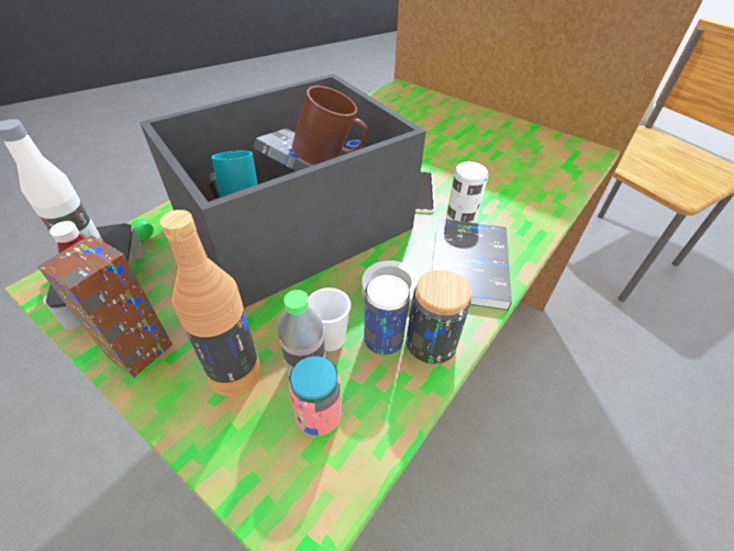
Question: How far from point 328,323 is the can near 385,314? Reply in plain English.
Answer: It's about 85 mm.

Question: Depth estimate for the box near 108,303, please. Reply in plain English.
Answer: That's 545 mm.

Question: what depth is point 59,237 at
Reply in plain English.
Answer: Estimated at 577 mm.

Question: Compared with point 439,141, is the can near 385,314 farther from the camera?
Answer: no

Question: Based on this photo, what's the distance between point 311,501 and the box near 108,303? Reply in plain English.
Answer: ~361 mm

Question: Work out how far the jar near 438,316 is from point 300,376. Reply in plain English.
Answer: 201 mm or so.

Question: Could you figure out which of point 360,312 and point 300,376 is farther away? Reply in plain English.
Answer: Farther: point 360,312

